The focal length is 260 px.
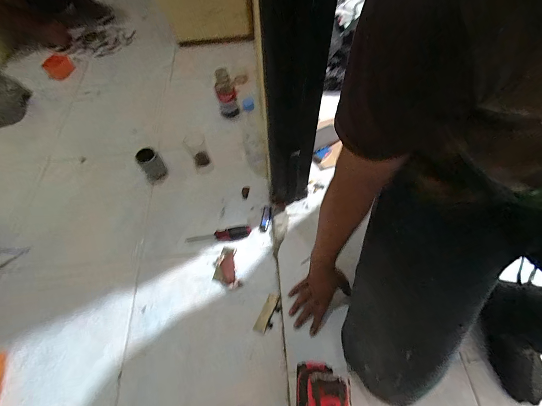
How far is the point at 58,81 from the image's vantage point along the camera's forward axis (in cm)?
118.3

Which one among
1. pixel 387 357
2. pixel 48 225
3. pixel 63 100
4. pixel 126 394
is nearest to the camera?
pixel 387 357

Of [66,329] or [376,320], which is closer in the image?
[376,320]

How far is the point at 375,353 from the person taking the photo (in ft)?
1.491

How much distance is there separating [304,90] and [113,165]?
78.4 centimetres

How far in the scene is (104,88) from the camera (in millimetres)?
1064

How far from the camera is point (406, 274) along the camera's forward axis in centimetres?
49.3

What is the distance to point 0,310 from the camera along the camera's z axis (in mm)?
704

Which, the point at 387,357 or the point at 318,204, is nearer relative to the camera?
the point at 387,357

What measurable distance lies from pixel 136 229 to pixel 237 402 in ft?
1.731

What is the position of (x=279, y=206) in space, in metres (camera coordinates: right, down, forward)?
(0.028, 0.009, 0.802)

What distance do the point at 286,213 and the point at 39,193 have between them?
83.9 centimetres

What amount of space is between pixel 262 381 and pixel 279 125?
0.569 meters

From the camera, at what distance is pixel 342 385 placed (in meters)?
0.379

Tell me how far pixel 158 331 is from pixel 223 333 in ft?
0.545

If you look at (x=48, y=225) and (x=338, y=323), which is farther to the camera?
(x=48, y=225)

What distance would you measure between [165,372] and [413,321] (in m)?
0.562

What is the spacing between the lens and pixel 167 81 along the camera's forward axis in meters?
1.225

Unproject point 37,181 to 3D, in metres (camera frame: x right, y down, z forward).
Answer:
(-0.803, -0.075, 0.899)

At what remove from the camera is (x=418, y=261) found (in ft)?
1.606

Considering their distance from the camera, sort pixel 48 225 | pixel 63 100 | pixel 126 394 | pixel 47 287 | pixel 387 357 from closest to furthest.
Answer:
pixel 387 357 → pixel 126 394 → pixel 47 287 → pixel 48 225 → pixel 63 100

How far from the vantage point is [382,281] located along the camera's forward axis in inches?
19.85

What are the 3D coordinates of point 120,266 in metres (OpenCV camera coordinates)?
(-0.442, 0.188, 0.770)
